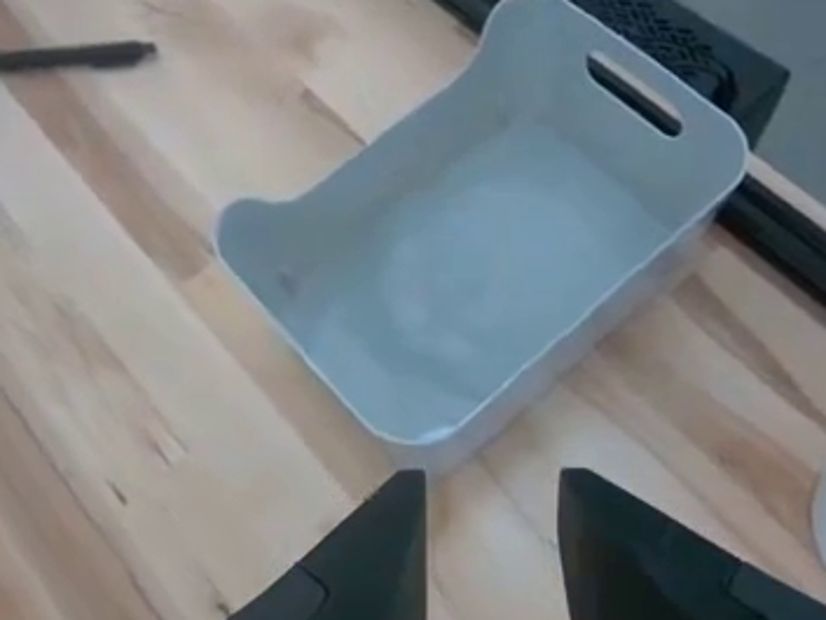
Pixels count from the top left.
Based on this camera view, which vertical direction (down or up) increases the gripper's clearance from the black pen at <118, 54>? down
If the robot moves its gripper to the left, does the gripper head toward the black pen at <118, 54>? yes
